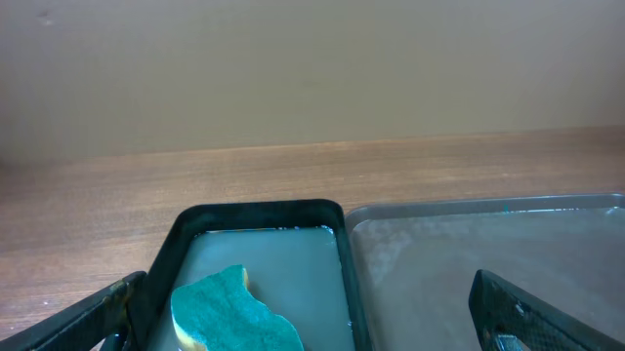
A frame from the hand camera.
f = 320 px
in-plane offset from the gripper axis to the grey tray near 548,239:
26.9 cm right and 14.9 cm down
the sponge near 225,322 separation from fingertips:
18.1 cm
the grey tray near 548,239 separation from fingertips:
37.8 cm
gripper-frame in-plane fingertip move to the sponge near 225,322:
6.7 cm left and 13.6 cm down
